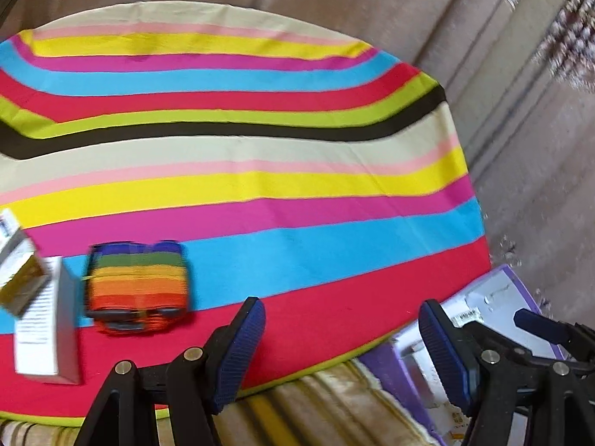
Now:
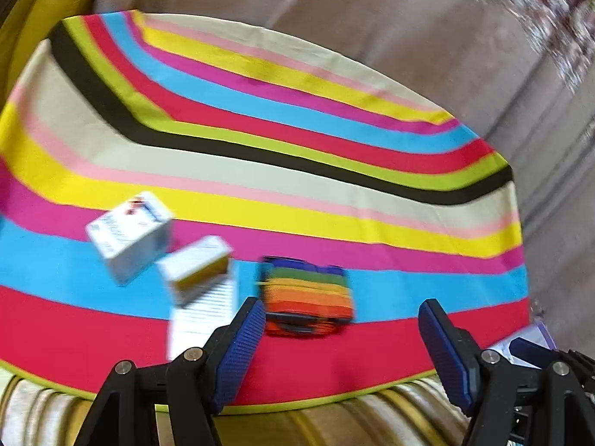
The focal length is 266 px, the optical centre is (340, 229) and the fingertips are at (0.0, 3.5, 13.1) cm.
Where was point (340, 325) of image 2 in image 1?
[182, 314]
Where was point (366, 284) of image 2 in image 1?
[233, 253]
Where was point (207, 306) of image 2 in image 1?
[34, 314]
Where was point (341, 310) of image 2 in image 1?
[166, 298]
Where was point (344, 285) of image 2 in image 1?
[177, 264]
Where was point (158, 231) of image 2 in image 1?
[13, 245]
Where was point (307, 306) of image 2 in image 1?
[123, 298]
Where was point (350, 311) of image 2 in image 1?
[180, 297]
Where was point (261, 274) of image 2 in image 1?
[88, 268]
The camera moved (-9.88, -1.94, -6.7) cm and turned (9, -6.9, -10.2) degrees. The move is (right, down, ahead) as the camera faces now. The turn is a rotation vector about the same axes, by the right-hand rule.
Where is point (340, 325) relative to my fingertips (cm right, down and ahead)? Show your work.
In image 1: (182, 314)
Lens distortion: too large to triangulate
Depth ≈ 20.6 cm
Right of the camera ≈ 0.0 cm
Down from the camera ≈ 7.7 cm
Offset = (right, down, depth) - fingertips = (0.0, 7.7, 20.6) - (0.0, 3.5, 13.1) = (0.0, 4.2, 7.5) cm
If I closed now, would that point be between the fingertips? no
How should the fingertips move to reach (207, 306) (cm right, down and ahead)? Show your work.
In image 1: (34, 314)
Lens distortion: too large to triangulate
Depth ≈ 15.2 cm
Right of the camera ≈ -8.6 cm
Down from the camera ≈ 5.0 cm
Offset = (right, down, depth) - fingertips = (-8.6, 5.0, 15.2) - (0.0, 3.5, 13.1) = (-8.6, 1.5, 2.1) cm
If I closed now, would that point be between the fingertips? no
